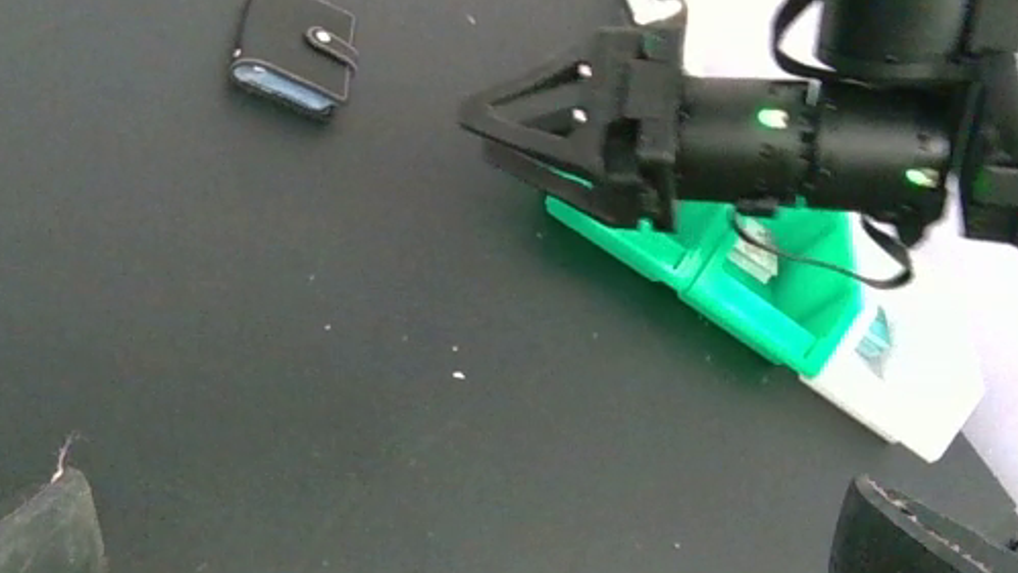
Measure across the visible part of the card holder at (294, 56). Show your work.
True size ≈ 7.9 cm
Edge pixels: (240, 27), (353, 73)
Size in the image = sqrt((353 - 240)^2 + (73 - 27)^2) = 122 px
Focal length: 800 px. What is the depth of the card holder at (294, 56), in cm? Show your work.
Depth = focal length * true size / size in the image = 800 * 7.9 / 122 = 51.8 cm
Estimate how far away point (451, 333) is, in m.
0.47
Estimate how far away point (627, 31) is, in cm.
34.3
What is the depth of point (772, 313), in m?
0.58
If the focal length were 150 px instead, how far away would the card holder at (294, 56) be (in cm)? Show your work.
Depth = focal length * true size / size in the image = 150 * 7.9 / 122 = 9.7 cm
